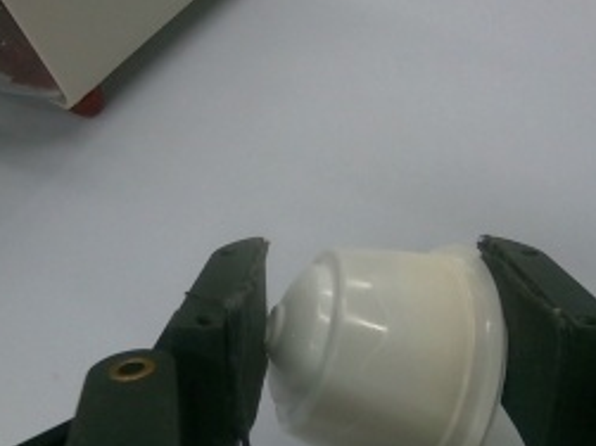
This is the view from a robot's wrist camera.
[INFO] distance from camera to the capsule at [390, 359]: 8 cm
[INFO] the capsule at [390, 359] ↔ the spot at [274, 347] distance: 2 cm
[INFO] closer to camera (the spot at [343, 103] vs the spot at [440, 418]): the spot at [440, 418]
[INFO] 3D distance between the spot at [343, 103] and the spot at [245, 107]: 4 cm
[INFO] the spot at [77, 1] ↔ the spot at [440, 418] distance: 20 cm
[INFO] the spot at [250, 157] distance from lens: 21 cm
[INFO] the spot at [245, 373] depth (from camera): 8 cm
